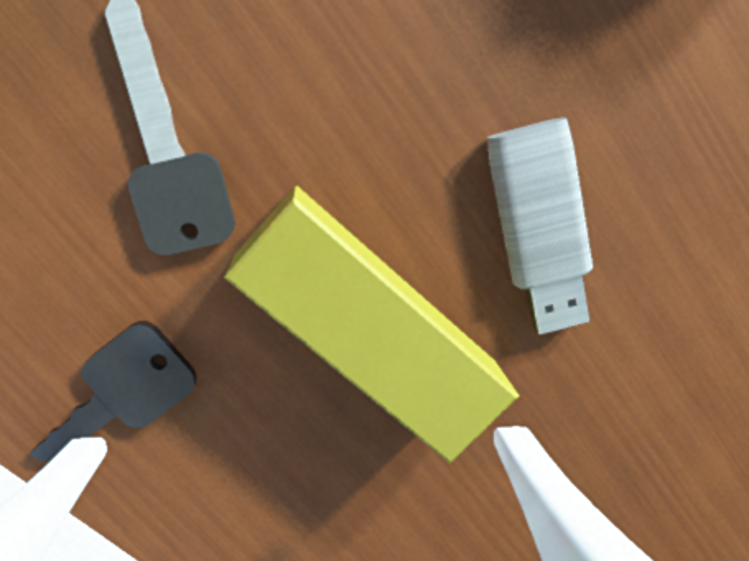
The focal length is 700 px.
aim check on the plug at pixel (x=544, y=221), tolerance 3 centimetres
No
If I want the fingers aimed exactly at the key at pixel (x=124, y=387), how do I shift them without going forward? Answer in centimetres. A rough figure will do. Use a full sentence.
For the TCP to aim directly at the key at pixel (x=124, y=387), the required in-plane correction is 4 centimetres left and 0 centimetres up.
Could you tell me how far to the left or right the key at pixel (x=170, y=170) is from the fingers? Answer in centimetres. A rough figure will do. Use a full sentence.
Compared with the fingertips, the key at pixel (x=170, y=170) sits off to the side by 3 centimetres left.
Say whether I should move up or down, in my camera's view, to point at the spot at pixel (x=730, y=183). Use a full sentence.
In the wrist camera image, pointing straight at the spot at pixel (x=730, y=183) requires the gripper to move up.
Is the closest approach of the TCP's axis to the spot at pixel (x=323, y=255) within 5 centimetres?
Yes
What's the left-right, up-down, front-back correction to get the jaws on the block at pixel (x=371, y=324)? Answer in centimetres. A rough figure will do. Use a full sentence.
From the current fingertip position, the block at pixel (x=371, y=324) is reached by moving 1 centimetre right, 2 centimetres up and 1 centimetre forward.
